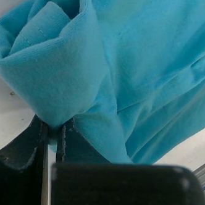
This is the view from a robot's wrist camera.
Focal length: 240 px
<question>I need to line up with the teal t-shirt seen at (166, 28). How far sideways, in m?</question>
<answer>Approximately 0.07 meters to the right.</answer>
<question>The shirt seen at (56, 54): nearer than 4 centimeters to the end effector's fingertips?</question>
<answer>no</answer>
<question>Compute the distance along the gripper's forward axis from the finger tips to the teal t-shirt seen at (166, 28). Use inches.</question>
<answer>Estimated 2 inches.</answer>
